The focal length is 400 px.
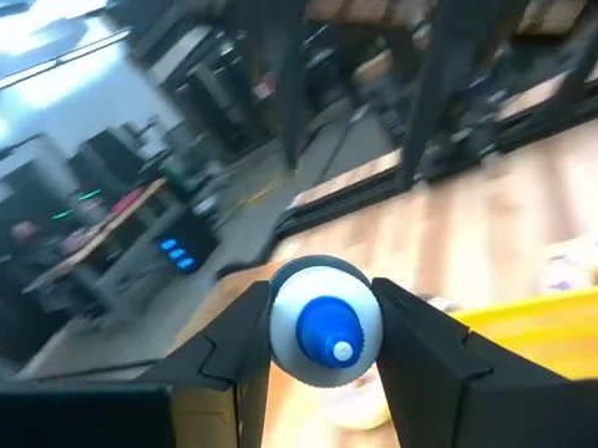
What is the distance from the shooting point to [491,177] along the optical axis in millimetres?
558

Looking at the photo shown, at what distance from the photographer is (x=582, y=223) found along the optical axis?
0.399 m

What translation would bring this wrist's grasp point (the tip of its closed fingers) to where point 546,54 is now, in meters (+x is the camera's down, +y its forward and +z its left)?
(-0.101, 0.083, -0.110)

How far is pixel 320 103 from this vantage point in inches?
187.43

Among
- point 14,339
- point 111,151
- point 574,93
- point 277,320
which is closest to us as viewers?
point 277,320

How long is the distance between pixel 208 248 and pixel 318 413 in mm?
3604

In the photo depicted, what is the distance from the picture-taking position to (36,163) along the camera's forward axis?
399.0 centimetres

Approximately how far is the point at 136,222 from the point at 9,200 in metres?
1.247

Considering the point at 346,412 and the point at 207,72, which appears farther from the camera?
the point at 207,72

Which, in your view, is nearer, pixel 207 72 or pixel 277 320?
pixel 277 320

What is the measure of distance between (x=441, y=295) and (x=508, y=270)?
0.070 meters

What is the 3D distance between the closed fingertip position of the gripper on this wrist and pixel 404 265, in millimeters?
425

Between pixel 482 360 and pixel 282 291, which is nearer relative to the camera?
pixel 482 360

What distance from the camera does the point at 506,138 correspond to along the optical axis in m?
0.573

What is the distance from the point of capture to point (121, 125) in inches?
181.56

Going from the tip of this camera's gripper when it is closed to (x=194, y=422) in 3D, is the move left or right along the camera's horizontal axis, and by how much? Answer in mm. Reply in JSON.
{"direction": "left", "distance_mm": 18}

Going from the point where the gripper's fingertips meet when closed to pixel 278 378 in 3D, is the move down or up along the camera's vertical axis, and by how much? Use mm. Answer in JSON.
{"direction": "down", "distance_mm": 166}

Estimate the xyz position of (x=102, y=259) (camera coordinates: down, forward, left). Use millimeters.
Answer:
(321, 3581, 1775)

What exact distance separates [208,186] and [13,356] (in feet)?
8.943

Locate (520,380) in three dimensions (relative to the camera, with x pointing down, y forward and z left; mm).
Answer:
(22, 57, -31)

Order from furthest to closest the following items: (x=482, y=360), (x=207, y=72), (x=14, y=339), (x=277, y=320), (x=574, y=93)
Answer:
(x=207, y=72) → (x=14, y=339) → (x=574, y=93) → (x=277, y=320) → (x=482, y=360)

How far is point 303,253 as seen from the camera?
0.717 meters

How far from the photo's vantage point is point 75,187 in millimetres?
4116

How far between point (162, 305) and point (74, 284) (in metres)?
0.839

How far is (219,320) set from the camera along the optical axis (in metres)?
0.079

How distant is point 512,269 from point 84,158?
15.038 ft

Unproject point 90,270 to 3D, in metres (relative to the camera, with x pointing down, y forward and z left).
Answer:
(0.414, 3.500, 1.848)
